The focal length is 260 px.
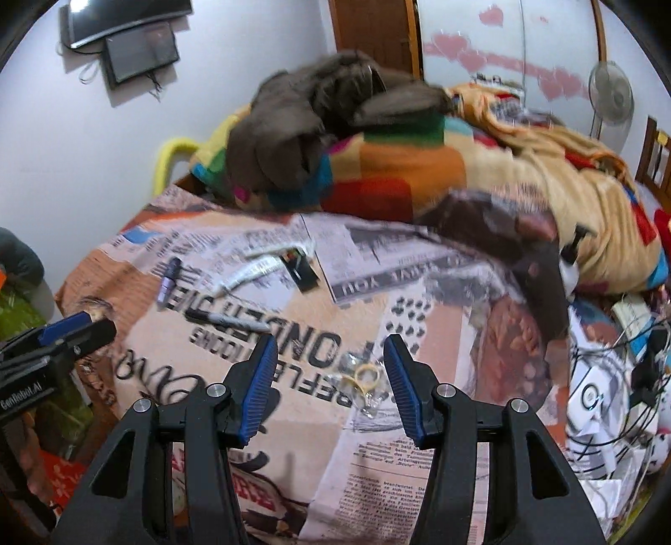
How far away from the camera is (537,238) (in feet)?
0.931

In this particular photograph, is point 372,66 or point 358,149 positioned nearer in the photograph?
point 358,149

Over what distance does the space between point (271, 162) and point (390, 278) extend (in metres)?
0.253

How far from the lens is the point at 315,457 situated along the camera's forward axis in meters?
0.181

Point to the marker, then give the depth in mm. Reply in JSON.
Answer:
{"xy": [227, 321], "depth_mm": 288}

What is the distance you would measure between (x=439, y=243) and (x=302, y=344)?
22.9cm

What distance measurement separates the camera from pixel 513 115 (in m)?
0.422

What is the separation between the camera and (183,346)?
276 millimetres

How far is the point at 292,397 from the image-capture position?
223 mm

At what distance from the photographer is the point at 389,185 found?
1.326 ft

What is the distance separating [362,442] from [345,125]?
20.48 inches

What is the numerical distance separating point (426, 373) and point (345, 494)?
15.8 centimetres

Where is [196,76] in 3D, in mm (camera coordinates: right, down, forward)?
(-747, -1153, 998)

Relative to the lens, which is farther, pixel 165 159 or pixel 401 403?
pixel 165 159

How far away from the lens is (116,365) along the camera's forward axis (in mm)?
276

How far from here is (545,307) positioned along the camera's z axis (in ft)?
0.850

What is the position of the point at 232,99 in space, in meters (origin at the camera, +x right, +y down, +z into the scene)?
(-0.611, -1.148, 1.293)

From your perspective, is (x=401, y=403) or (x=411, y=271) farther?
(x=411, y=271)
